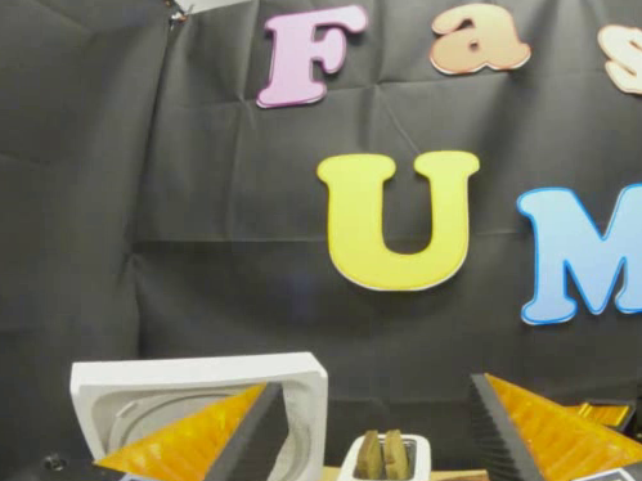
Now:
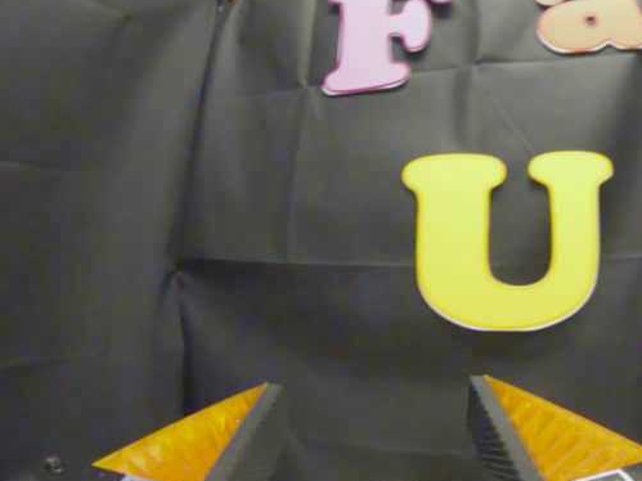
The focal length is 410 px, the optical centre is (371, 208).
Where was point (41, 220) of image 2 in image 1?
[29, 204]
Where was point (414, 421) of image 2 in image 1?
[331, 368]
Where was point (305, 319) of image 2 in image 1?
[240, 286]
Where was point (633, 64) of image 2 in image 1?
[505, 81]
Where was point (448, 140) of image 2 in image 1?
[353, 143]
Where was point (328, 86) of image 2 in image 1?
[260, 101]
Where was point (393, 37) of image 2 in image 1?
[314, 61]
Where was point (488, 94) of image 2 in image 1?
[386, 107]
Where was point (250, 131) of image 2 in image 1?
[195, 136]
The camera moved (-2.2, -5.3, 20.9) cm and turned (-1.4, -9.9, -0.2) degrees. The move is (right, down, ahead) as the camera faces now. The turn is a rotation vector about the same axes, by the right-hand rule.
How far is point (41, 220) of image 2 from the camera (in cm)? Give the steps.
Match in image 1: (29, 204)
Lens distortion: too large to triangulate
Depth ≈ 55.5 cm
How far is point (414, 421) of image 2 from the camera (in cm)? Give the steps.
Match in image 1: (331, 368)
Lens distortion: too large to triangulate
Depth ≈ 65.2 cm
